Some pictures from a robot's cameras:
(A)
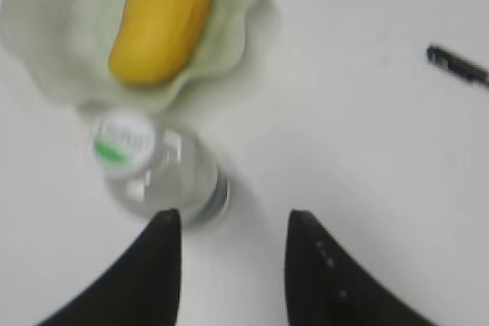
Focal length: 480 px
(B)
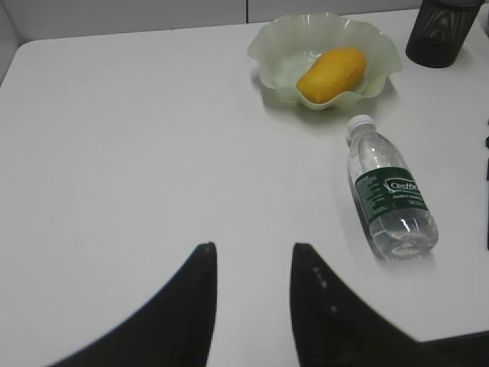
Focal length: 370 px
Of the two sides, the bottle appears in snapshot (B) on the right.
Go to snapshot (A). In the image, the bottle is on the left.
